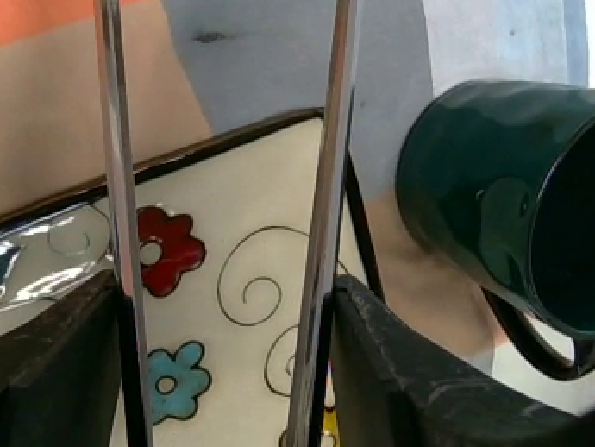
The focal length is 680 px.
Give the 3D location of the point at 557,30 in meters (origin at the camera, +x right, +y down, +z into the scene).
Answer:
(0.115, -0.086, 0.307)

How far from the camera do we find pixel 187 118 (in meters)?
0.244

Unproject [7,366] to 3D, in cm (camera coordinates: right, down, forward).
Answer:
(-3.9, 1.9, 8.9)

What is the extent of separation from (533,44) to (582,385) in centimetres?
19.6

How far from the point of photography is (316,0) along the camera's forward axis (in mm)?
254

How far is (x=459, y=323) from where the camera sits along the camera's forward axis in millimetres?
333

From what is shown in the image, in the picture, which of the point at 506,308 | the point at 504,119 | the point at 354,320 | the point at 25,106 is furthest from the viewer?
the point at 506,308

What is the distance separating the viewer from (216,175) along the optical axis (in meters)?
0.243

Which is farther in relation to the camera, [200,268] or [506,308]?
[506,308]

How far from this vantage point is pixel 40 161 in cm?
22.6

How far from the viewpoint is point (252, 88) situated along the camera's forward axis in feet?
0.830

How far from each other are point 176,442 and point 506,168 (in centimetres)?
16.9

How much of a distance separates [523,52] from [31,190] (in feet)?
0.704

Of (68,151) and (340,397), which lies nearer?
(340,397)

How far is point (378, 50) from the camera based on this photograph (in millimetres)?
272

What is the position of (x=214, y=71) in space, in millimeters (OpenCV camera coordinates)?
(-30, -55, 245)

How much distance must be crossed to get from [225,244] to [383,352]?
0.544 feet

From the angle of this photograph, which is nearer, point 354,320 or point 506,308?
point 354,320

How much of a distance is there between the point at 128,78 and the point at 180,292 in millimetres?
82

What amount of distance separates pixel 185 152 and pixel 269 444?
140 millimetres

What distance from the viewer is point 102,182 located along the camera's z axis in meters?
0.227

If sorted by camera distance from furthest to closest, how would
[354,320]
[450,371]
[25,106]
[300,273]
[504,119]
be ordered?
[300,273] > [504,119] > [25,106] > [354,320] > [450,371]

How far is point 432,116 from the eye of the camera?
0.940 ft
